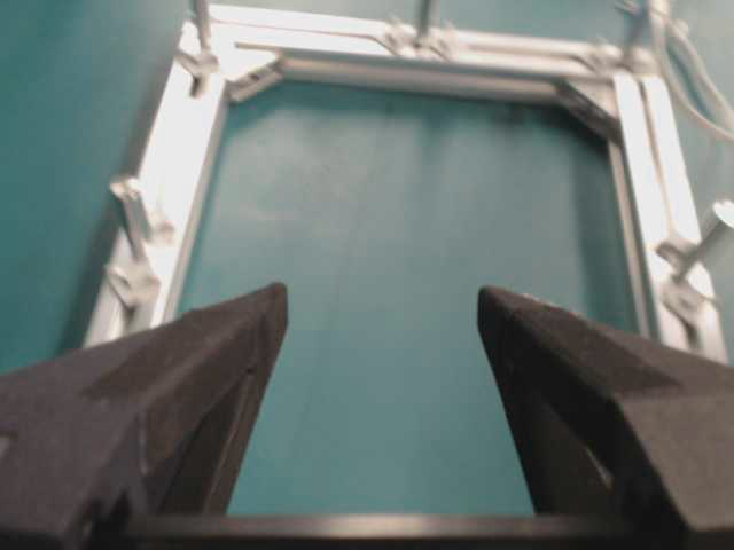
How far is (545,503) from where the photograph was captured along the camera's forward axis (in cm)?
12.2

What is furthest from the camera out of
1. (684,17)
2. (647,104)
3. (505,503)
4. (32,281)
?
(684,17)

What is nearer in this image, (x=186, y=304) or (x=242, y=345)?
(x=242, y=345)

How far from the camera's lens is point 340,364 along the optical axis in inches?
14.67

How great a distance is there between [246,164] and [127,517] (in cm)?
36.4

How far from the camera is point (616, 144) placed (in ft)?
1.506

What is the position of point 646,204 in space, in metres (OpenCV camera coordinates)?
(0.165, -0.037, 0.411)

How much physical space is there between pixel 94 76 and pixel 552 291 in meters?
0.317

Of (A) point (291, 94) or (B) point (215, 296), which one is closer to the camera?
(B) point (215, 296)

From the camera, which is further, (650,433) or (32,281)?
(32,281)

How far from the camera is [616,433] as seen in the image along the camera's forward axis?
87mm

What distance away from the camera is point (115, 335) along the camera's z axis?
345 millimetres

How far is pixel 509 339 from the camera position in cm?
13.7

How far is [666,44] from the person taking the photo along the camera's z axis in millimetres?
532

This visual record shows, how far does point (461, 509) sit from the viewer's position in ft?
1.106

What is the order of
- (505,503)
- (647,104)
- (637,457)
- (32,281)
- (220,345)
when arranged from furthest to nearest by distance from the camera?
(647,104), (32,281), (505,503), (220,345), (637,457)

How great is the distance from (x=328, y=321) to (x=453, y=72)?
0.639ft

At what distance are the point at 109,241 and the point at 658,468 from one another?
0.362m

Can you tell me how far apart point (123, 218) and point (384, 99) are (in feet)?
0.705

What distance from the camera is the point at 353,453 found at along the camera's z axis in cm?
34.8

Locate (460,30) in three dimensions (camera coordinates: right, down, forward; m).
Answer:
(0.076, -0.172, 0.520)

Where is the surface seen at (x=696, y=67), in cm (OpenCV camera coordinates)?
(24.6, -14.6, 52.1)

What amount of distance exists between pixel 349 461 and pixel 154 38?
319 mm
